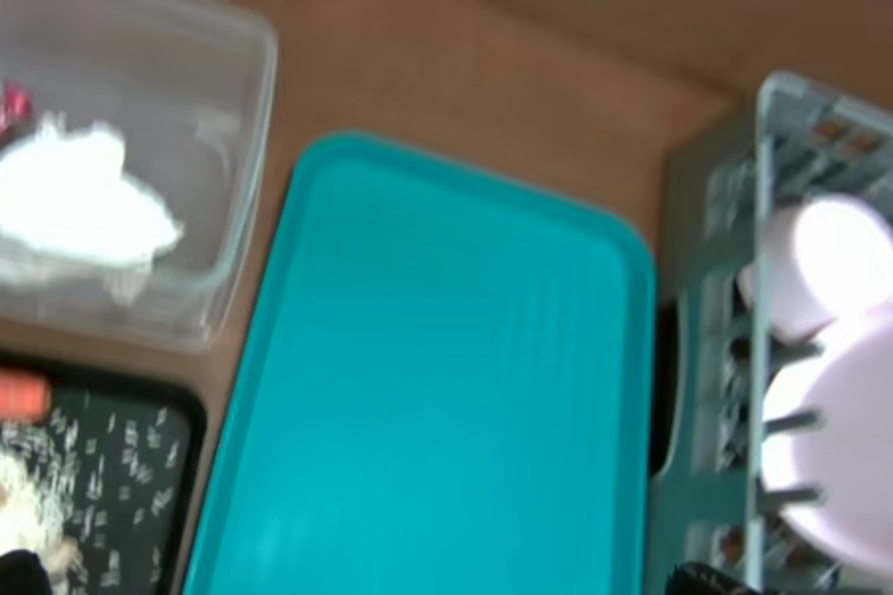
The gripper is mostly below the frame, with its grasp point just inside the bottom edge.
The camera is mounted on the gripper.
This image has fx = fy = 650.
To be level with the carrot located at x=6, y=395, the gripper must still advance 0.256 m.
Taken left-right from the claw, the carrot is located 0.206 m left.
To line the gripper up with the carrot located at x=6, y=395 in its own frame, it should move 0.206 m left and 0.112 m down.
